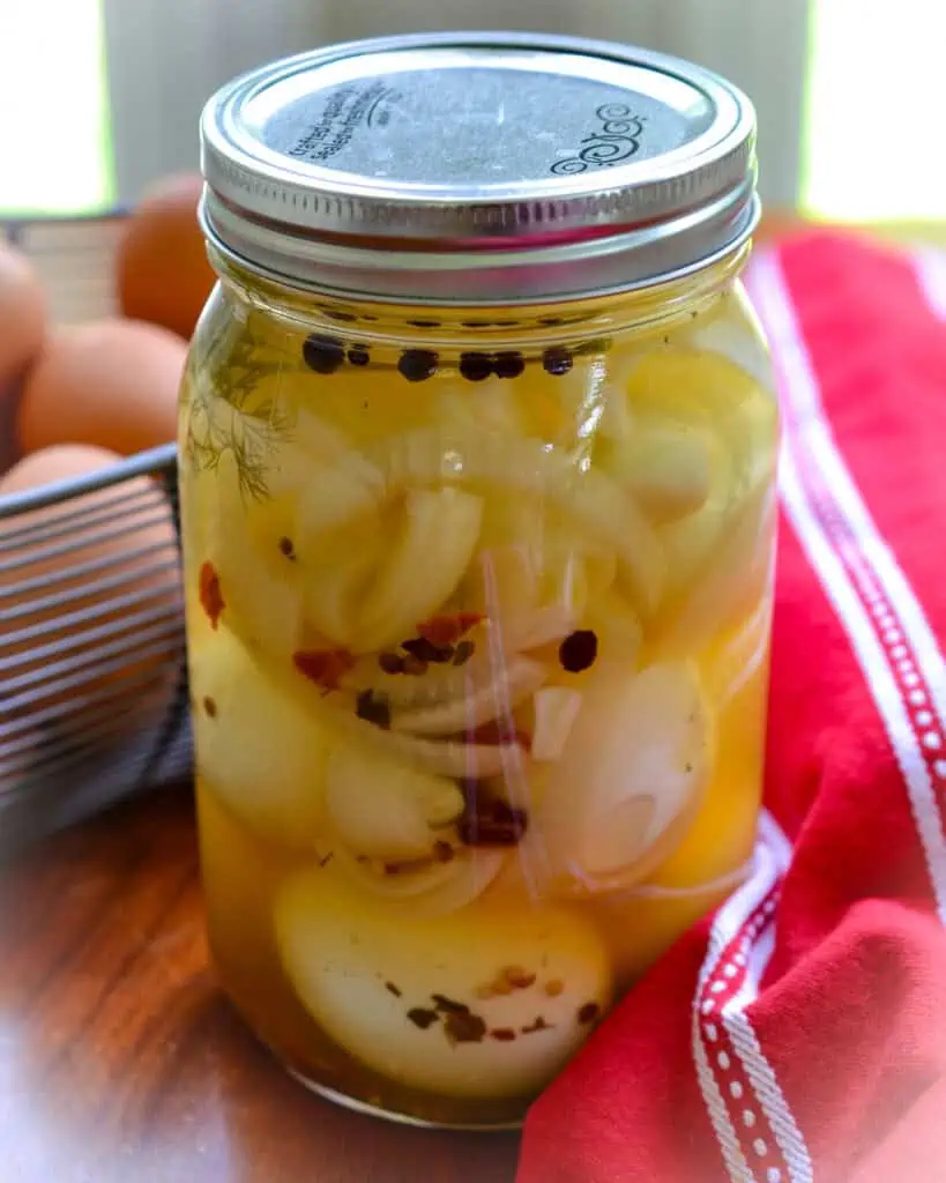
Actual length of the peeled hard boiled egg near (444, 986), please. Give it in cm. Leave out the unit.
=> 5.7
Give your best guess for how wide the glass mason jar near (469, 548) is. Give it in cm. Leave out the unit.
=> 9.8
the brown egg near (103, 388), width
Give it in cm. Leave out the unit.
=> 3.9
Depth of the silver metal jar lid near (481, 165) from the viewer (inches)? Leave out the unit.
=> 15.1
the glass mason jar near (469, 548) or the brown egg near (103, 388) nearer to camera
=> glass mason jar
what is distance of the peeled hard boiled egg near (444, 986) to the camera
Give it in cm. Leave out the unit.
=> 41.1
